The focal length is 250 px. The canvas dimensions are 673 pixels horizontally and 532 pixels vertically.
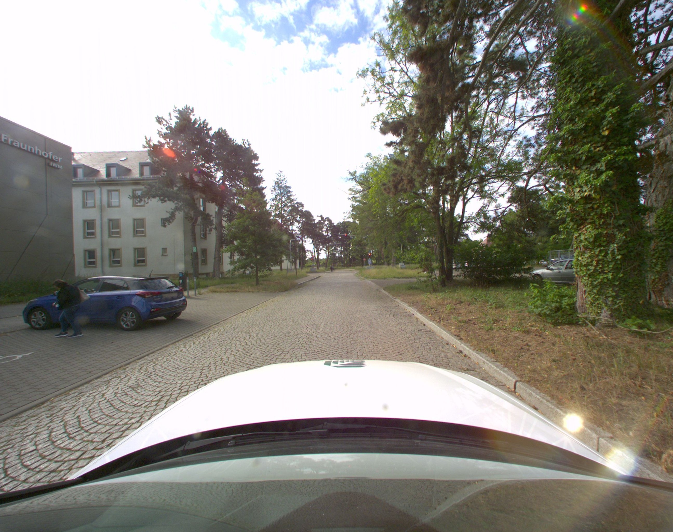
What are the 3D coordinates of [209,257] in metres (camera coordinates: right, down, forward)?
(-18.34, -0.93, 35.07)

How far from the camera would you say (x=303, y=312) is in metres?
8.33

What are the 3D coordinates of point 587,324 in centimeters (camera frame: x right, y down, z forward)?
(411, 99, 420)

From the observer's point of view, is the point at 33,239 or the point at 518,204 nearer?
the point at 518,204

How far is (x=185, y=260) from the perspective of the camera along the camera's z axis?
2981 centimetres

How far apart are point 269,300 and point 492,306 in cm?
941

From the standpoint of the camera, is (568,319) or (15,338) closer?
(568,319)

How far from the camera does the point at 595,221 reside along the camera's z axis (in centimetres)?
410

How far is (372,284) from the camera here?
19.7 meters

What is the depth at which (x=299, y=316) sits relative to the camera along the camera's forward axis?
7.66 m

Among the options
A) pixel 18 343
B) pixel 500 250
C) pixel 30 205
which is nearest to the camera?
pixel 18 343

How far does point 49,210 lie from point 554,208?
2552 centimetres

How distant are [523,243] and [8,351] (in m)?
16.4

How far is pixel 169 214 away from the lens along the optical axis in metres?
28.0

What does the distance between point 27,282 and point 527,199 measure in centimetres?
2372

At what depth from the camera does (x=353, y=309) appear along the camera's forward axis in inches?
337

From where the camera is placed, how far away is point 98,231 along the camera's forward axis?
2964 centimetres

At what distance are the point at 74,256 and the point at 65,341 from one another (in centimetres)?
1705

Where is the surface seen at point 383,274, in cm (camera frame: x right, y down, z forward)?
(455, 107, 2732)

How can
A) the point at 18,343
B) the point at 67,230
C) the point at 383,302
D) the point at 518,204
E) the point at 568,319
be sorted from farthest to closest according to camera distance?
the point at 67,230 > the point at 518,204 > the point at 383,302 > the point at 18,343 > the point at 568,319

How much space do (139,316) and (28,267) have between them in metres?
15.7

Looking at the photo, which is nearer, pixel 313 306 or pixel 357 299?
pixel 313 306

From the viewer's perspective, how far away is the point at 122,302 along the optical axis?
6.81 meters
